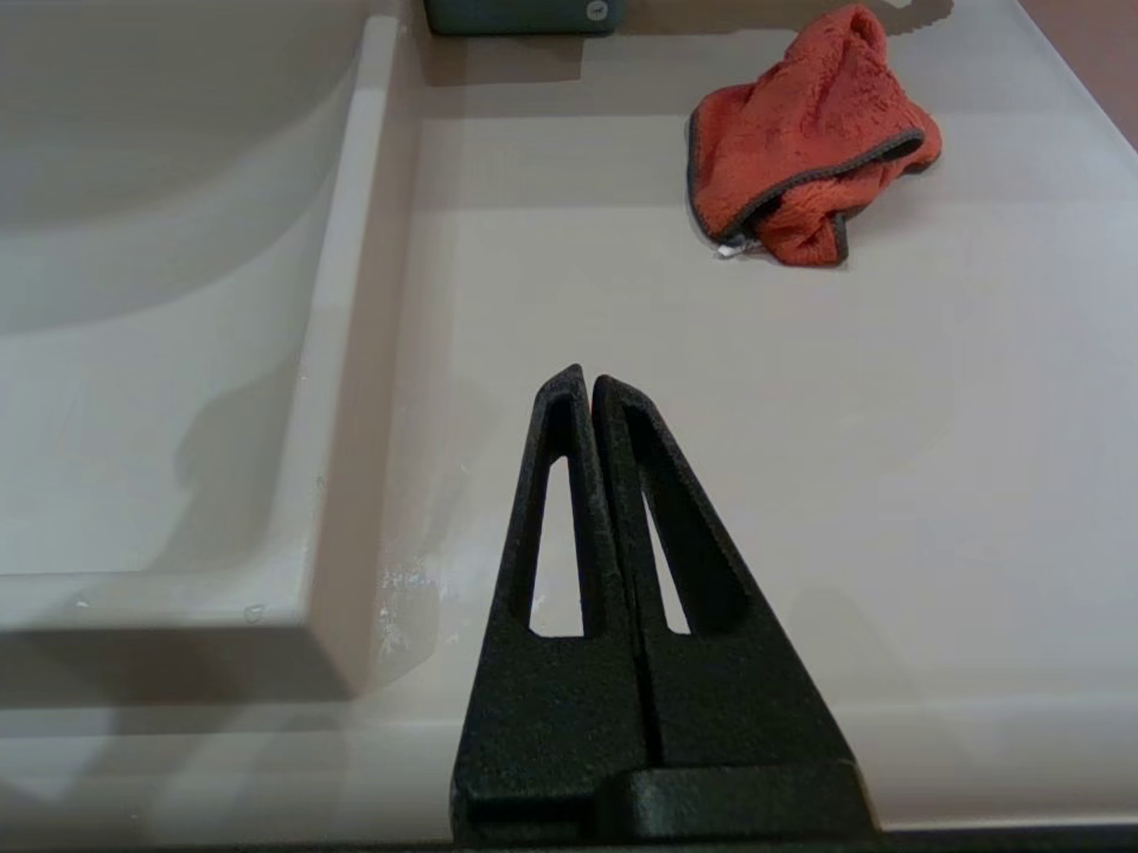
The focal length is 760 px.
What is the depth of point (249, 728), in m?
0.229
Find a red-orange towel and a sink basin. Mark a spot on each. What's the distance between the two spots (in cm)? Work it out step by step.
Red-orange towel: at (813, 134), depth ≈ 33.6 cm
Sink basin: at (55, 528), depth ≈ 30.9 cm
Offset across the image ≈ 36.6 cm
Depth offset = 33.6 − 30.9 = 2.7 cm
Straight-line distance = √(offset across the image² + depth offset²) = √(36.6² + 2.7²) = 36.7 cm
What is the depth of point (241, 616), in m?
0.191
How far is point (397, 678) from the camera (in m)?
0.238
